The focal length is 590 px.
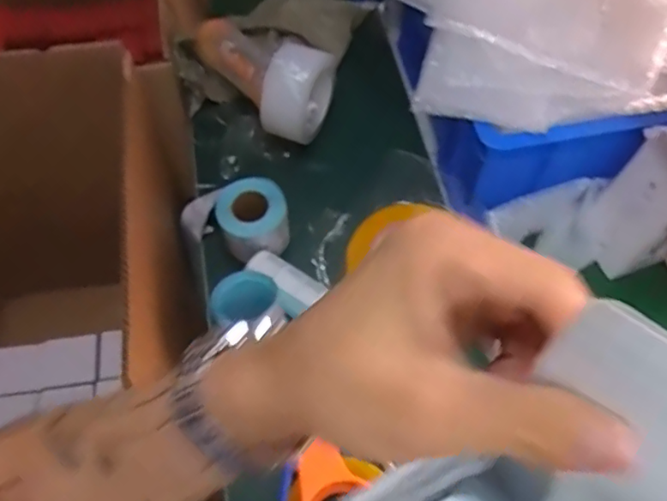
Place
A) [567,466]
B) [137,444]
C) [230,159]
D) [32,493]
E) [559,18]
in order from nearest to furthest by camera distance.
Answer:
[567,466]
[137,444]
[32,493]
[559,18]
[230,159]

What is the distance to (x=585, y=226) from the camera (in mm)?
652

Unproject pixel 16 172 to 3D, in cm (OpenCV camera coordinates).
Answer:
(-49.3, -12.2, 91.8)

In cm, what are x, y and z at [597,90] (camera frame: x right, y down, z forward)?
(24.9, -15.1, 55.7)

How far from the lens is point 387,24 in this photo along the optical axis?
861 mm

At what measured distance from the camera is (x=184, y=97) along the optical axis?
740 millimetres

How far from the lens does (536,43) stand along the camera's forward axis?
56.7cm

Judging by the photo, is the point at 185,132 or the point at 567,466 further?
the point at 185,132

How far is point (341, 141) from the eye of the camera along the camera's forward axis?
761 millimetres

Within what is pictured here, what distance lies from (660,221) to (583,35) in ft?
0.644

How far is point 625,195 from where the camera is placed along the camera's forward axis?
1.949 feet

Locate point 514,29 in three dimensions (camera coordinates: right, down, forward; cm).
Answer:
(17.6, -21.4, 57.0)

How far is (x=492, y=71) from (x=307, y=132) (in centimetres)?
24.5

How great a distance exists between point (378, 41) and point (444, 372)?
0.693 m

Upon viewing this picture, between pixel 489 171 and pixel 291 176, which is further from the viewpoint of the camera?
pixel 291 176

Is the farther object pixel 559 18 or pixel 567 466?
pixel 559 18

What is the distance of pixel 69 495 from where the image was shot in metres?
0.267

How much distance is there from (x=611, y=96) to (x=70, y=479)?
1.751 feet

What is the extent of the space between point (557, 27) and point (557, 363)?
1.636 feet

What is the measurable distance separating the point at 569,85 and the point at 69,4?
1.073m

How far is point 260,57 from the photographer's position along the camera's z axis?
2.424 feet

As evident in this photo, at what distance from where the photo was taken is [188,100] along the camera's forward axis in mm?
745

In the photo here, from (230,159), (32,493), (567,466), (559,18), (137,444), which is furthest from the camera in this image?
(230,159)
